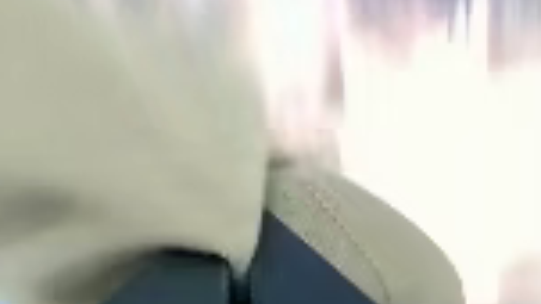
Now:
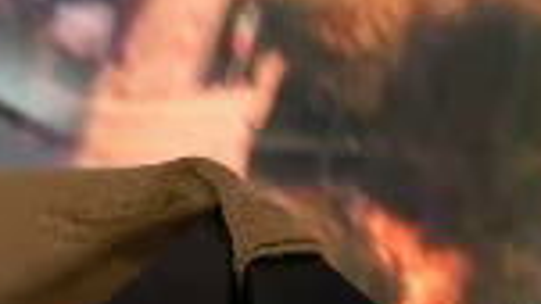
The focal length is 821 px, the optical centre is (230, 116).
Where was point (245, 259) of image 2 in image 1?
on the gripper
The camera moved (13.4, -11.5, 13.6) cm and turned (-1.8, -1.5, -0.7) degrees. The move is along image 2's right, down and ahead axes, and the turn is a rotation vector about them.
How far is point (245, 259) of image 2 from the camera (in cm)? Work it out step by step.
Match in image 1: it moves with the camera, so can't triangulate
Depth by eye ≈ 13.2 cm
